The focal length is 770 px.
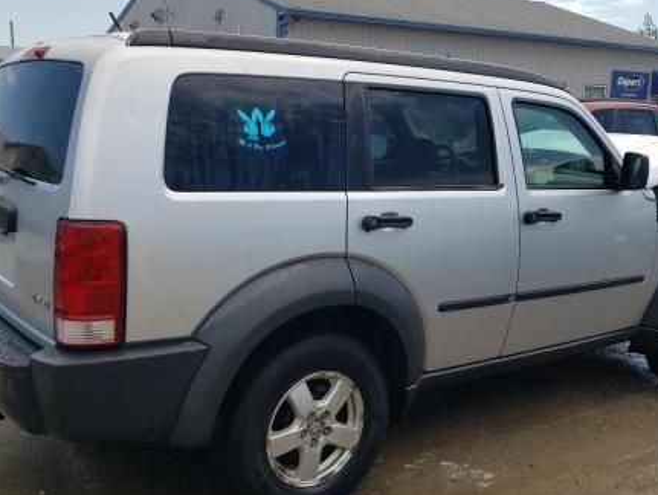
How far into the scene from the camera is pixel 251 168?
113 inches

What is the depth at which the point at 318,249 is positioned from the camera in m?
2.98

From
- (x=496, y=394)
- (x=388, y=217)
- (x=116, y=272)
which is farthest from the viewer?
(x=496, y=394)

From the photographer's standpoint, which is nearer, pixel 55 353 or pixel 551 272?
pixel 55 353

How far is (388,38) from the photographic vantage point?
1932cm

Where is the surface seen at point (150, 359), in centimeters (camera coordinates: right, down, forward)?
(-61, 38, 264)

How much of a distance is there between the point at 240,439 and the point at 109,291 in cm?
77

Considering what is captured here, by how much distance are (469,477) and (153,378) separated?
1704mm

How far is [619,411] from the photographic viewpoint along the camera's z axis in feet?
14.6

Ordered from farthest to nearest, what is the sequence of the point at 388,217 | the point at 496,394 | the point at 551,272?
1. the point at 496,394
2. the point at 551,272
3. the point at 388,217

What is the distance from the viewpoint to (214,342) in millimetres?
2738

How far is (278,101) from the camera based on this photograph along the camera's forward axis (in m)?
2.97

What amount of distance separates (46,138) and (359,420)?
1.66 meters

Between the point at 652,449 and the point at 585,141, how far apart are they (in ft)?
5.40

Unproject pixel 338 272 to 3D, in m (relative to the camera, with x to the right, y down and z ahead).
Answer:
(0.04, 0.10, 3.01)

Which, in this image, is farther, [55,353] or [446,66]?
[446,66]

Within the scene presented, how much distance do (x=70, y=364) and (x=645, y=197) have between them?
319cm

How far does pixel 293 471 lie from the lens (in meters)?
3.09

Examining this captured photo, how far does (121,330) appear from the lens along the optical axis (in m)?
2.60

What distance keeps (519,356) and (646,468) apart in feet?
2.62

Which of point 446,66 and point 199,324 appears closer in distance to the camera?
point 199,324

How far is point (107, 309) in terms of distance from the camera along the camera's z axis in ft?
8.41

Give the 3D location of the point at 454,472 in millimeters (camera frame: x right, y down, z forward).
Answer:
(596, 1073, 3645)
